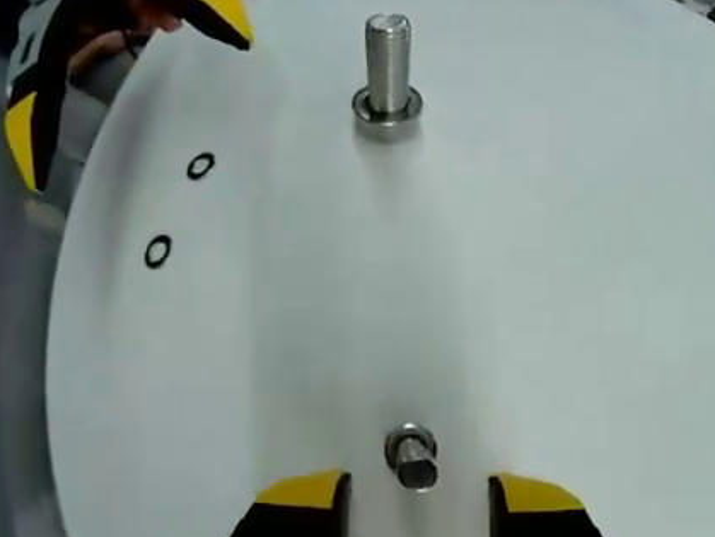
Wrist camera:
Along the camera's viewing axis, the point at (x=548, y=362) is 13.1 cm out.
A string stretched from the point at (x=432, y=46) to the point at (x=418, y=529) would measure 28.1 cm.
The distance separating the point at (x=587, y=433) and the point at (x=466, y=280) is roughly 8.6 cm.
Going straight from the point at (x=263, y=358) to the point at (x=512, y=403) covers 10.4 cm.
